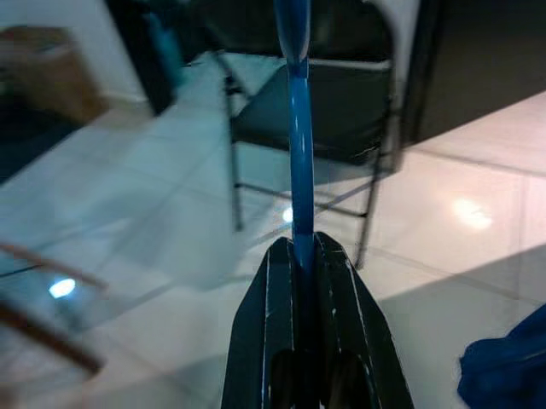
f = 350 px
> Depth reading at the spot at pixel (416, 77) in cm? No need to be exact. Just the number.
93
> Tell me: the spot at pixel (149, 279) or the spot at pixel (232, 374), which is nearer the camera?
spot at pixel (232, 374)
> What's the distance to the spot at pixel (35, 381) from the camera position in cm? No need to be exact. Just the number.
87
